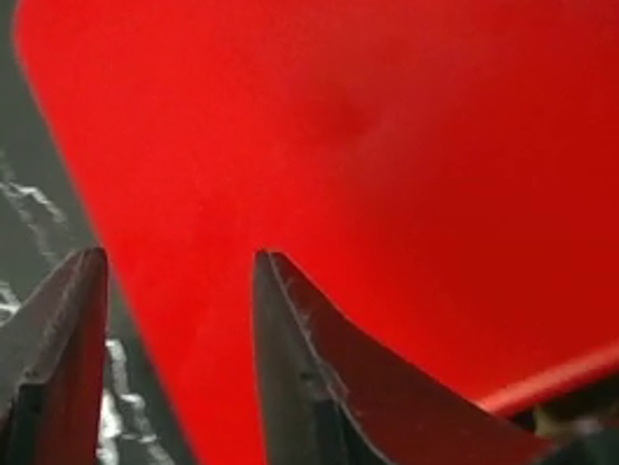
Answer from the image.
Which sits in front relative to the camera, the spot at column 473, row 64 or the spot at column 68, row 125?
The spot at column 473, row 64.

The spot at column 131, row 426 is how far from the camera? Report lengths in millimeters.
382 mm.

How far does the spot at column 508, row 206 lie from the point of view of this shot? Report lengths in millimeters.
221 mm.

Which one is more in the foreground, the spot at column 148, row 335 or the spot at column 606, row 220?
The spot at column 606, row 220.

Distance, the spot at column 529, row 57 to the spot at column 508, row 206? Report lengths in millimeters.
35 mm.

